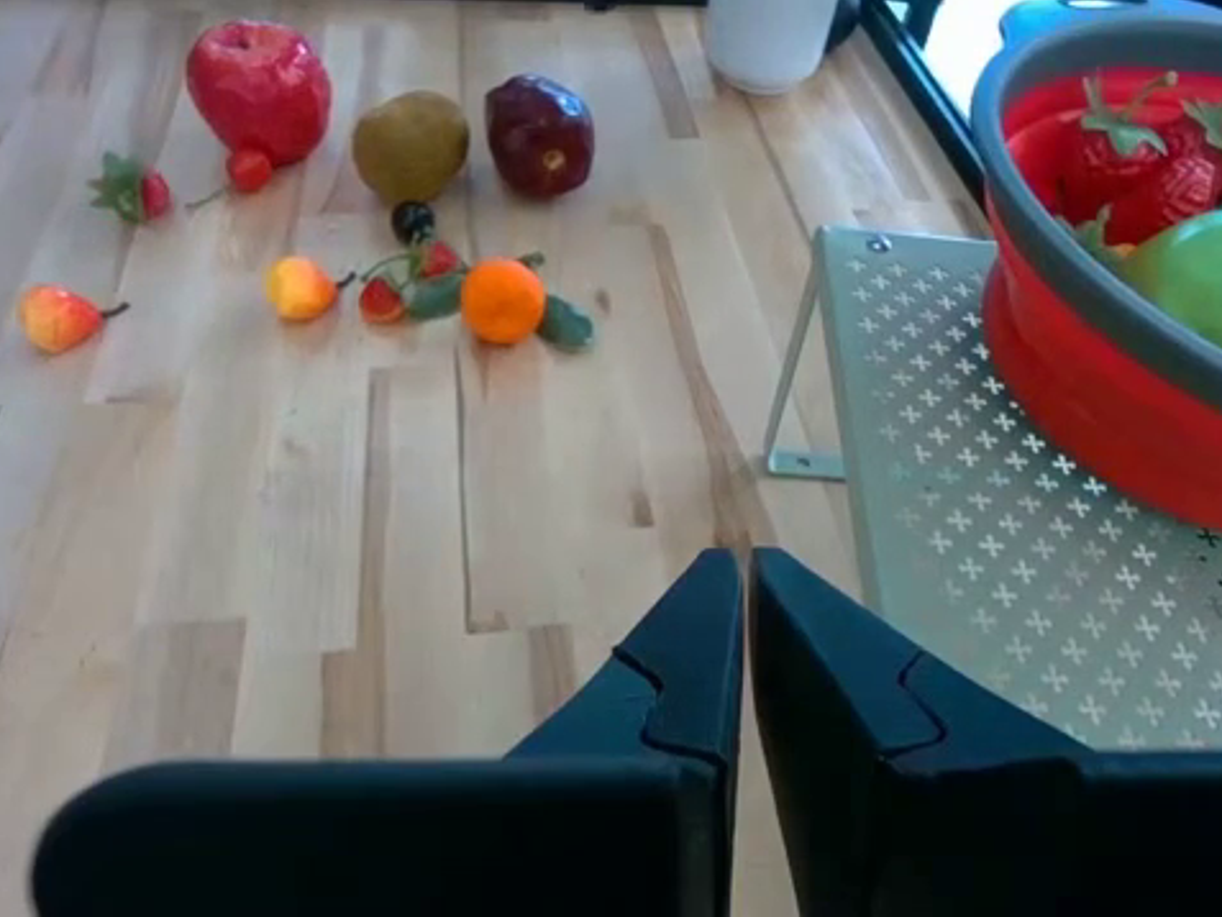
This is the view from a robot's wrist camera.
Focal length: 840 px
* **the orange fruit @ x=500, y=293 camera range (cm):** 42.5
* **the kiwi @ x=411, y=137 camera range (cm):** 47.7
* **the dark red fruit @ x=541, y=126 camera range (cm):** 48.6
